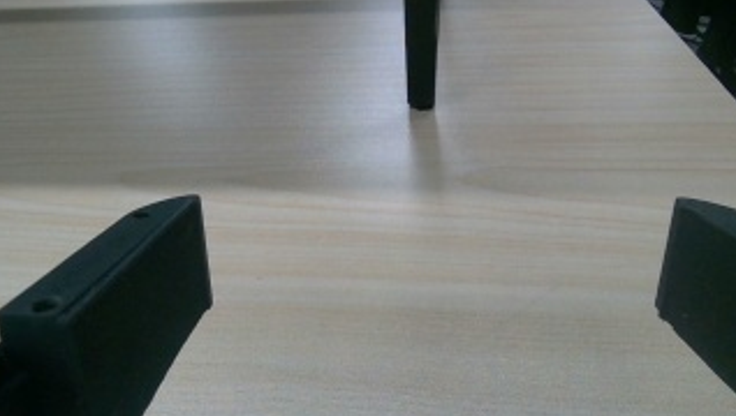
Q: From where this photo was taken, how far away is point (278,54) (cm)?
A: 45.4 centimetres
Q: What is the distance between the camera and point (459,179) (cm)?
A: 30.4 centimetres
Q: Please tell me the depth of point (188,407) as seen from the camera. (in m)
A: 0.212 metres
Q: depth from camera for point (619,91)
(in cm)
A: 36.3 centimetres
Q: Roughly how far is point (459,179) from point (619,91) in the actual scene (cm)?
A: 16.0 centimetres
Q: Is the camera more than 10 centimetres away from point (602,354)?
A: Yep
